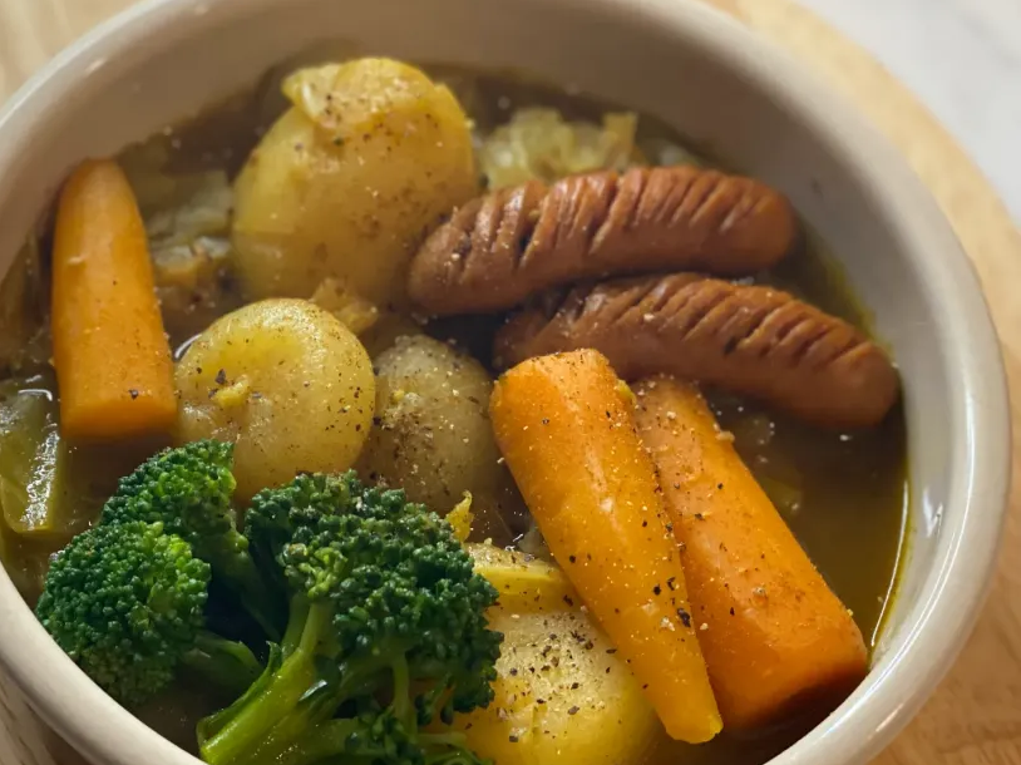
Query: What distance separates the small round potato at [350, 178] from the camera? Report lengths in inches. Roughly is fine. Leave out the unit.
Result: 14
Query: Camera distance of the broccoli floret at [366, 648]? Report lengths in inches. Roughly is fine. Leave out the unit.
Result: 12
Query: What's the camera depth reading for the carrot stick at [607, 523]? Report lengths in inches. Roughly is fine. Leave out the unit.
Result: 13
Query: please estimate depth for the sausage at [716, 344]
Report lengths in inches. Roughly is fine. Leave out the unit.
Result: 13
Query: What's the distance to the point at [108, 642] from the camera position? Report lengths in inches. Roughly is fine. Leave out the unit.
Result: 12
